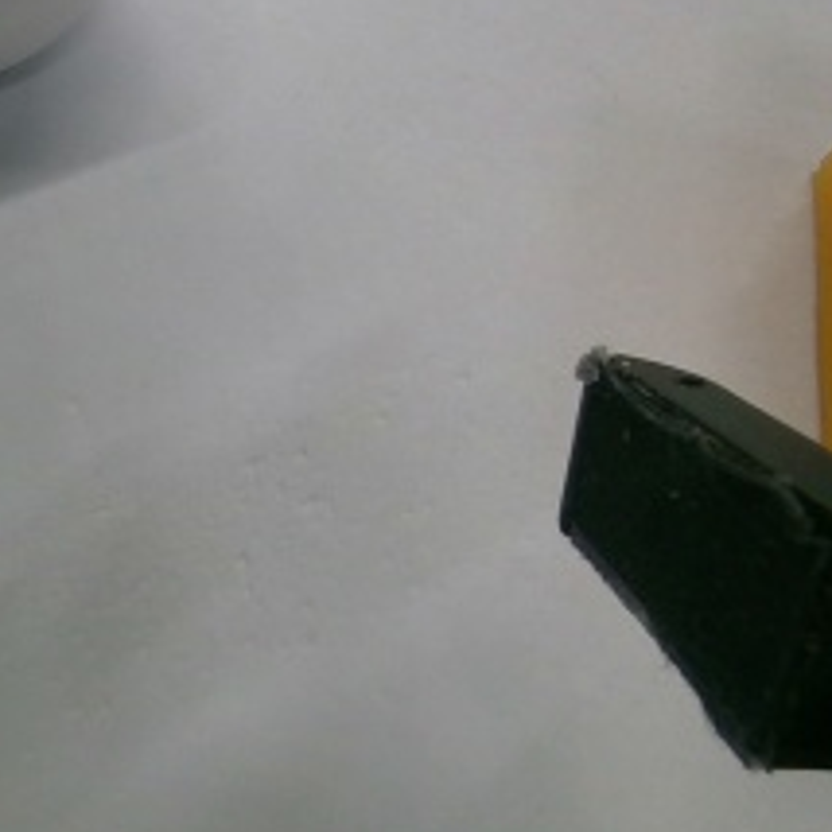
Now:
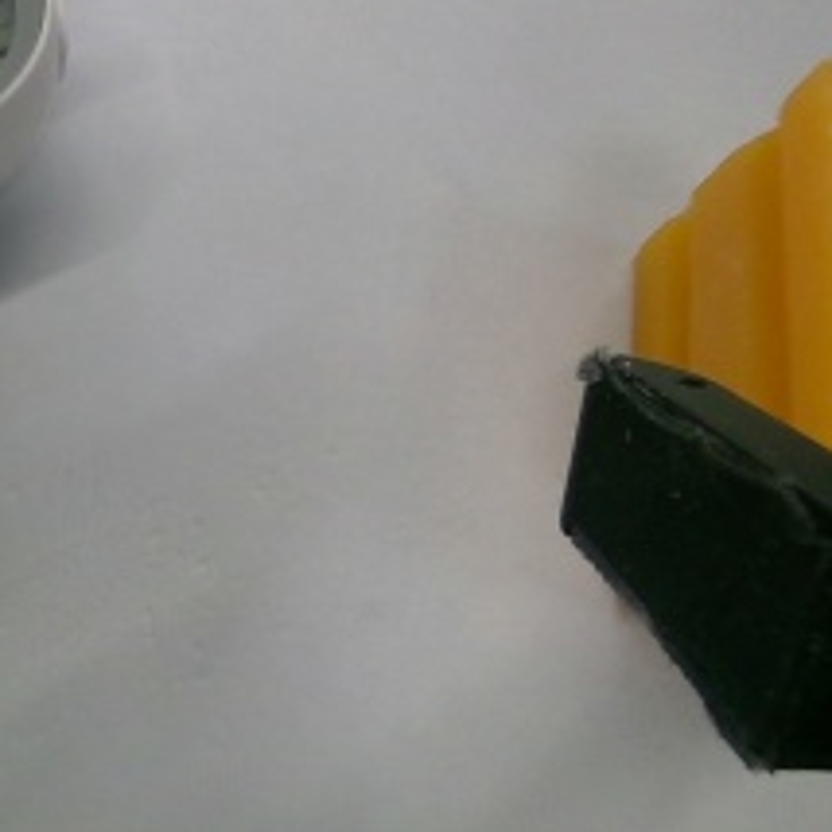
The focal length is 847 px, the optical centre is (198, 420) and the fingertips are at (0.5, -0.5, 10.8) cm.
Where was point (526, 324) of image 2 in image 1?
[686, 243]
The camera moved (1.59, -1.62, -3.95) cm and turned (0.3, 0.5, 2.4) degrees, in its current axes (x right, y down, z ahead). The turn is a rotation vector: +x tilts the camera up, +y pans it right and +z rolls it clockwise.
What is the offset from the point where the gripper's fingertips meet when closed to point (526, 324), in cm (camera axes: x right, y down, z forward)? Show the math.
Match in image 1: (686, 243)
Lens distortion: small
Without the rotation = (686, 243) rotated by (-0.3, -0.5, -2.4) degrees = (668, 228)
Shift in x = 668 - 526 = 142 px
Pixels from centre = 668 - 198 = 470 px
Depth = (focal length * move right - pixels from centre * move ahead) / shift = (847 * 1.59 - 470 * (-3.95)) / 142 = (1346.73 - (-1856.5)) / 142 = 3203.23 / 142 = 22.6 cm
Right of the camera = (x - centre x) * depth / focal length = (526 - 198) * 22.6 / 847 = 8.8 cm
Down from the camera = (y - centre y) * depth / focal length = (324 - 420) * 22.6 / 847 = -2.6 cm
From the fingertips = (right, down, depth) - fingertips = (8.8, -2.6, 22.6) - (0.5, -0.5, 10.8) = (8.3, -2.1, 11.8) cm
Would the fingertips close on that exact spot? no
